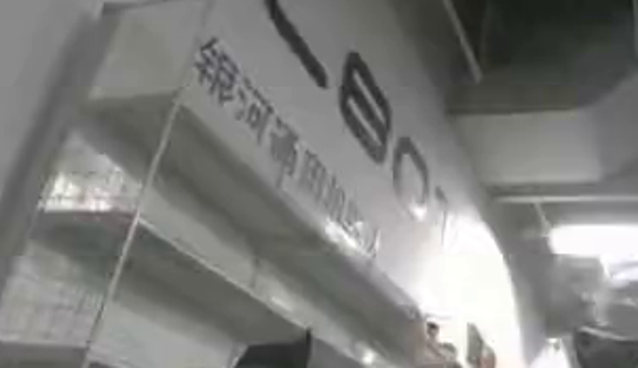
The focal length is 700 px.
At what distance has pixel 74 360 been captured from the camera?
62.23 inches

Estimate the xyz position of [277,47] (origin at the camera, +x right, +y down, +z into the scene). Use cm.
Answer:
(-17.2, -60.6, 317.6)

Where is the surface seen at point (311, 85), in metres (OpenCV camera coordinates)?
(-0.025, -0.480, 3.471)

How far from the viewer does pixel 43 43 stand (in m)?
2.010

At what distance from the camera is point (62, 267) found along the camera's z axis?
1.863 meters

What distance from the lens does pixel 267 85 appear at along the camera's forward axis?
3.083 m

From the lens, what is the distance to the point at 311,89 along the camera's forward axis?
11.378 ft

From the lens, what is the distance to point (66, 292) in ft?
6.039

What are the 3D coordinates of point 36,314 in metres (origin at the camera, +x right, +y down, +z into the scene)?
(-0.674, 0.315, 1.799)

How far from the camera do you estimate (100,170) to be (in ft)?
6.704

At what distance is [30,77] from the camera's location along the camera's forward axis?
6.456 feet

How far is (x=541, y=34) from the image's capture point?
18.859 feet
